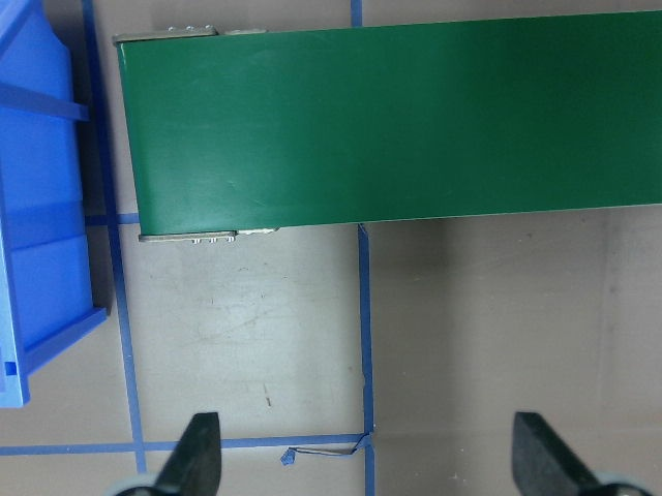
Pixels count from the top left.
To be in line with the blue bin at pixel (47, 310), the fingertips should slide 24.7 cm left.
Along the gripper's pointing direction, the blue bin at pixel (47, 310) lies ahead of the fingertips by 22.7 cm.
